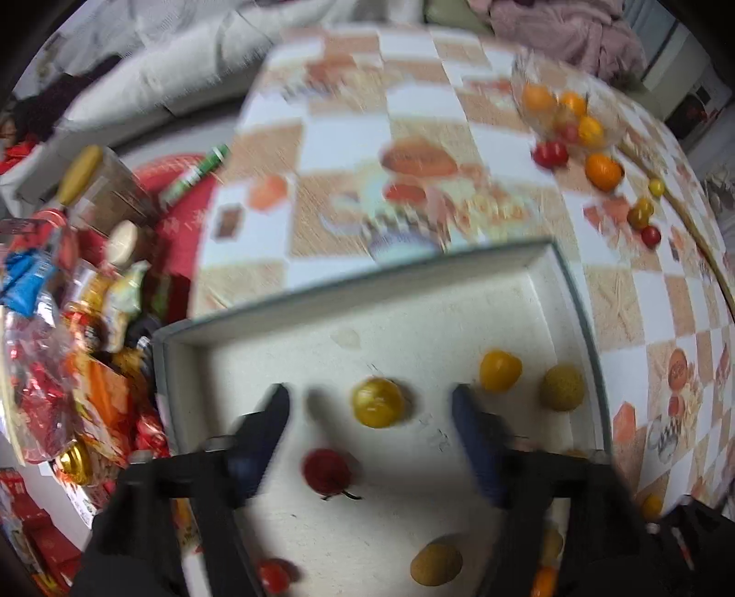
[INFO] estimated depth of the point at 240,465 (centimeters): 6.6
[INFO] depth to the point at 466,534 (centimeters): 11.6
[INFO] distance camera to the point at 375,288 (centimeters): 13.0
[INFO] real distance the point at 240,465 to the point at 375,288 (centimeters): 9.3
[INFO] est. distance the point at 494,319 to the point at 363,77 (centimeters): 24.7
